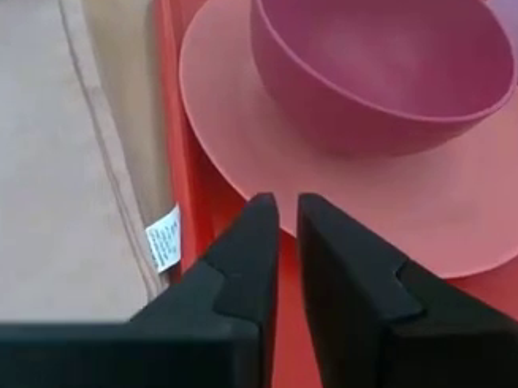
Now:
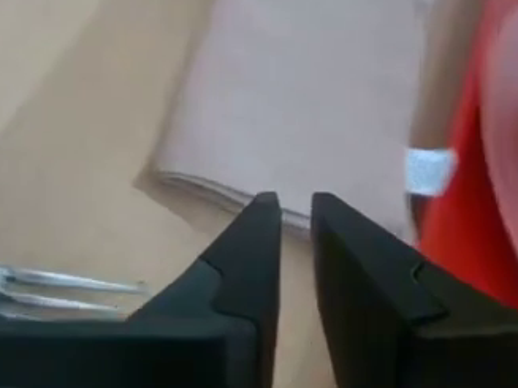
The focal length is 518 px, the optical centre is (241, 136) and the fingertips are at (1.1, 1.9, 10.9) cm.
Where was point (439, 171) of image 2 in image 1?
[177, 227]
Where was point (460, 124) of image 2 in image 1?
[180, 154]
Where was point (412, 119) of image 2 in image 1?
[134, 197]
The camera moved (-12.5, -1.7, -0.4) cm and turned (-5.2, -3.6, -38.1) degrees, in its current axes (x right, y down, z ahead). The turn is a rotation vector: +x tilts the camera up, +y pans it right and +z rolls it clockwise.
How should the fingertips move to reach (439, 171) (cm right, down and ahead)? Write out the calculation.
Match in image 1: (177, 227)
Lens distortion: small
With the camera's turn undone = (177, 227) rotated by (5.2, 3.6, 38.1) degrees = (181, 135)
Parallax in x = 181 - 439 = -258 px
Pixels from centre = 181 - 241 = -60 px
Depth = (focal length × move right - pixels from centre × move ahead) / parallax = (518 × (-12.5) - (-60) × (-0.4)) / (-258) = (-6475 - 24) / (-258) = -6499 / (-258) = 25.2 cm
Right of the camera = (x - centre x) × depth / focal length = (439 - 241) × 25.2 / 518 = 9.6 cm
Down from the camera = (y - centre y) × depth / focal length = (171 - 136) × 25.2 / 518 = 1.7 cm
From the fingertips = (right, down, depth) - fingertips = (9.6, 1.7, 25.2) - (1.1, 1.9, 10.9) = (8.5, -0.2, 14.3) cm
Would closing now pinch that exact spot? no
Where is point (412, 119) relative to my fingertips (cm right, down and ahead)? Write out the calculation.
Match in image 1: (134, 197)
Lens distortion: small
With the camera's turn undone = (134, 197) rotated by (5.2, 3.6, 38.1) degrees = (166, 85)
Parallax in x = 166 - 412 = -246 px
Pixels from centre = 166 - 241 = -75 px
Depth = (focal length × move right - pixels from centre × move ahead) / parallax = (518 × (-12.5) - (-75) × (-0.4)) / (-246) = (-6475 - 30) / (-246) = -6505 / (-246) = 26.4 cm
Right of the camera = (x - centre x) × depth / focal length = (412 - 241) × 26.4 / 518 = 8.7 cm
Down from the camera = (y - centre y) × depth / focal length = (119 - 136) × 26.4 / 518 = -0.9 cm
From the fingertips = (right, down, depth) - fingertips = (8.7, -0.9, 26.4) - (1.1, 1.9, 10.9) = (7.6, -2.8, 15.5) cm
Would closing now pinch that exact spot? no
